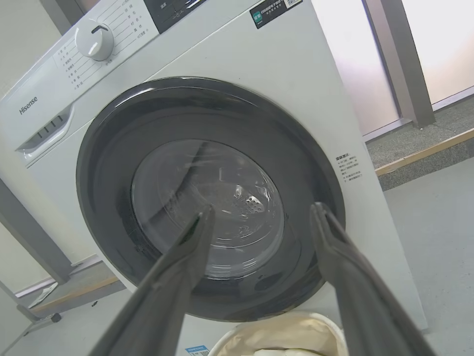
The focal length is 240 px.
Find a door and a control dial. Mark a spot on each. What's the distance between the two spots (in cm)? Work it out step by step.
Door: pixel (111, 128), depth ≈ 39.0 cm
Control dial: pixel (94, 40), depth ≈ 36.5 cm
Gap in the image plane ≈ 13.3 cm
Depth gap = 39.0 − 36.5 = 2.5 cm
Total distance = √(gap in the image plane² + depth gap²) = √(13.3² + 2.5²) = 13.5 cm
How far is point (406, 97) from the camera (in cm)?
116.7
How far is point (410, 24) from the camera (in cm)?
106.4
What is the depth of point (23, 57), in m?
1.125
